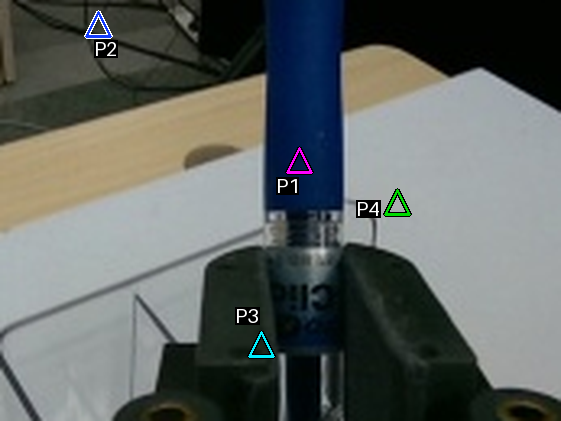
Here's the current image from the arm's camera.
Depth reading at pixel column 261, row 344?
Approx. 7.2 centimetres.
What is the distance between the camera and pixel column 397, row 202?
Approx. 42.3 centimetres.
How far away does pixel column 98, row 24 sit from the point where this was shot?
Approx. 204.6 centimetres.
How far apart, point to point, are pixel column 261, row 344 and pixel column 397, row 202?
Approx. 35.9 centimetres.
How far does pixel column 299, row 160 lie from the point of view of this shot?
Approx. 8.6 centimetres.
